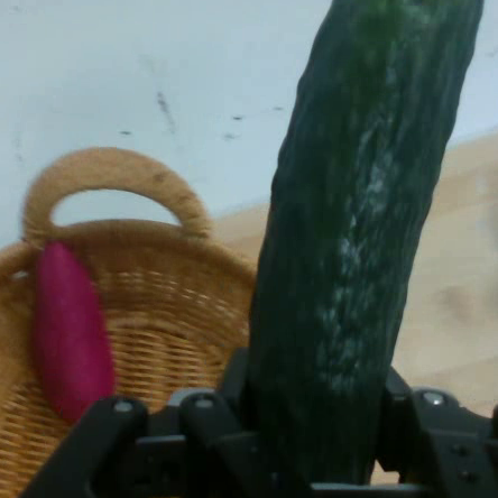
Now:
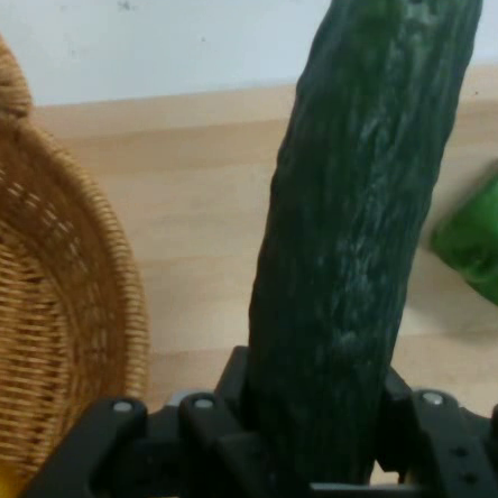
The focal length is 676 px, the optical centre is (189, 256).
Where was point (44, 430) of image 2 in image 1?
hidden
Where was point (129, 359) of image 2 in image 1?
hidden
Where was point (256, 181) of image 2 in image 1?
hidden
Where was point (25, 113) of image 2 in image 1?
[207, 235]
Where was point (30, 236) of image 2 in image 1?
[205, 328]
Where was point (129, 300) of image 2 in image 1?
hidden
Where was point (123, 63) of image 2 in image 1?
[240, 181]
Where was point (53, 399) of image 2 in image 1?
hidden
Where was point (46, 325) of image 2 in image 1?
hidden
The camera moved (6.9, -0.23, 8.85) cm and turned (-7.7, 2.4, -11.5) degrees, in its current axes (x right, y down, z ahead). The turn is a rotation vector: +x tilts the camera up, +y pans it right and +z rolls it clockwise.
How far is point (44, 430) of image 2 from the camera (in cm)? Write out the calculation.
Match in image 1: hidden, so can't triangulate
Depth: about 32.4 cm
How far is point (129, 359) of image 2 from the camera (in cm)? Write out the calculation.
Match in image 1: hidden, so can't triangulate
Depth: about 25.9 cm
